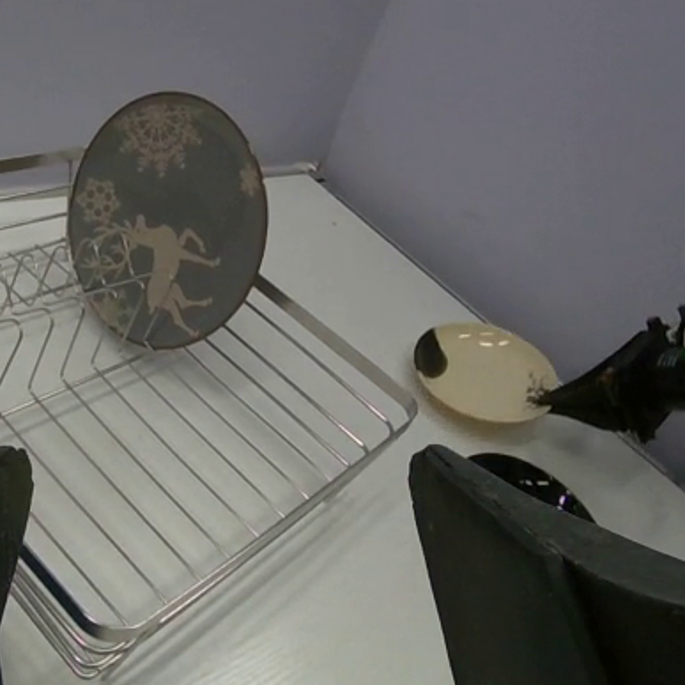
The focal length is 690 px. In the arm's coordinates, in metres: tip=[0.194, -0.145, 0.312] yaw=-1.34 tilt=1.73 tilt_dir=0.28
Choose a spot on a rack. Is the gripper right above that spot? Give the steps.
Rack: pixel (177, 459)
Spot straight below the gripper: below the image
Error right in the image ≈ 0.040 m
Error up in the image ≈ 0.276 m
Image right, in the arm's axes = (cos(yaw), sin(yaw)) = (cos(-1.34), sin(-1.34)) = (0.229, -0.973)
Image up, in the arm's axes = (-sin(yaw), cos(yaw)) = (0.973, 0.229)
Move = error right * image right + error up * image up = 0.040 * (0.229, -0.973) + 0.276 * (0.973, 0.229) = (0.278, 0.024) m
Target = tip + move = (0.194, -0.145) + (0.278, 0.024) = (0.472, -0.121) m
Length of the move = sqrt(0.278^2 + 0.024^2) = 0.279 m
Lined up (within 0.02 m)? 0.279 >= 0.02, so no
